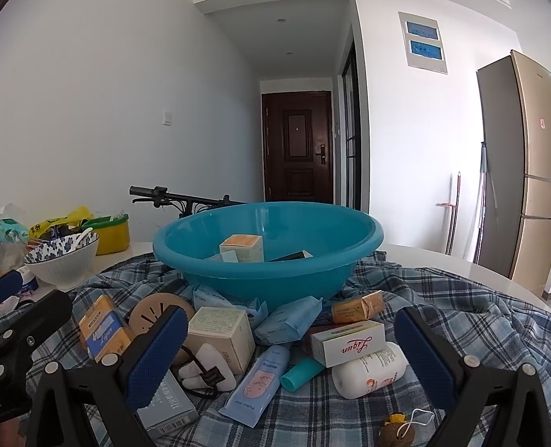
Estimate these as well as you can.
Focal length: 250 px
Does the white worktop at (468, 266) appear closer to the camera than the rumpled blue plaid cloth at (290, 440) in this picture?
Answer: Nope.
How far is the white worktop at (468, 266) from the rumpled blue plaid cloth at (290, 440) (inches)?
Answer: About 18.6 in.
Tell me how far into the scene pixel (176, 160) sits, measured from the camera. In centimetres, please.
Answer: About 153.1 cm.
